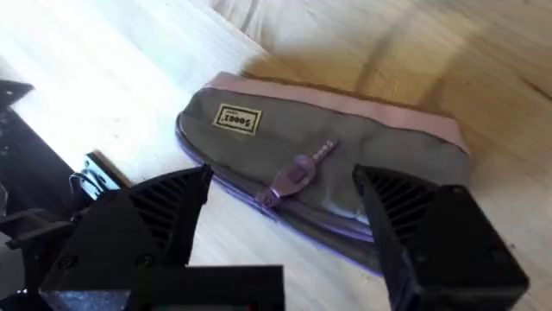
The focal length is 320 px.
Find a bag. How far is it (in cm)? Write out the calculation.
Pixel: (379, 150)
Edge pixels: (285, 223), (350, 98)
Apparent size = √((350 − 285)² + (223 − 98)²) = 141 px
Actual size ≈ 10.3 cm
Depth = focal length × actual size / apparent size = 320 × 10.3 / 141 = 23.4 cm
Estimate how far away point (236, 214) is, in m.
0.369
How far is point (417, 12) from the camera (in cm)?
21.7
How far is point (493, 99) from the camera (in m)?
0.212
